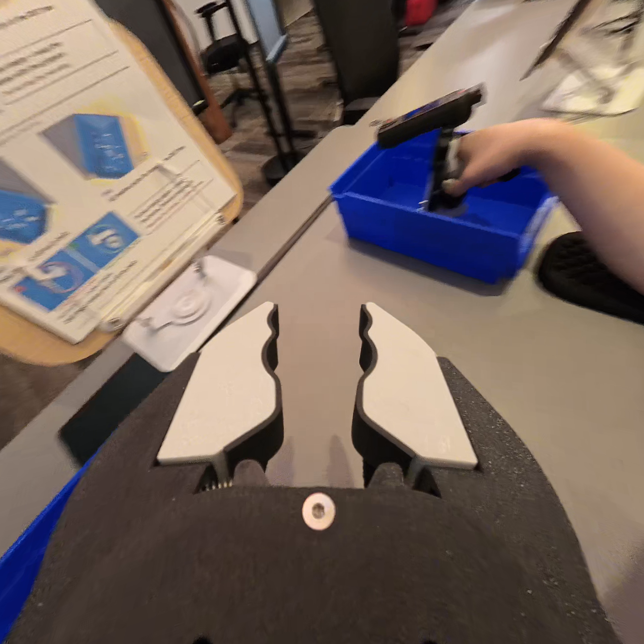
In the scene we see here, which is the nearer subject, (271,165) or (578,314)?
(578,314)

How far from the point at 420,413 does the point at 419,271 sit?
0.40 metres

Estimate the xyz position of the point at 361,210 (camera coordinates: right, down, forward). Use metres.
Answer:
(0.063, -0.177, 0.429)

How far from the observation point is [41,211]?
10.67 inches

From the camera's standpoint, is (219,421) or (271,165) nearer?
(219,421)

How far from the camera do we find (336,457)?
0.32 meters

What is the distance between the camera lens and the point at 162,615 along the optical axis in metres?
0.04

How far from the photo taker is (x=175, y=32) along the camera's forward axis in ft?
2.31

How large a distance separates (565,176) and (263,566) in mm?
434

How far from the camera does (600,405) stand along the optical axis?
0.29 meters

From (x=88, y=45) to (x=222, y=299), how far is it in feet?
1.08

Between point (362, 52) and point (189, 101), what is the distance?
0.81 meters

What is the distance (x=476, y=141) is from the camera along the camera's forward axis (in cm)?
34.7

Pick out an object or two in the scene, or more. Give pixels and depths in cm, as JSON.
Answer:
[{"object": "table", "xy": [483, 342], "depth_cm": 35.2}]

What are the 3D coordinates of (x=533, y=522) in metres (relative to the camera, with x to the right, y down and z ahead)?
(0.041, 0.039, 0.052)

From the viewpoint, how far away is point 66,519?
0.167 ft

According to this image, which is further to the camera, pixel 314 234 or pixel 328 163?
pixel 328 163

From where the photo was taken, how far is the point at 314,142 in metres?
2.28
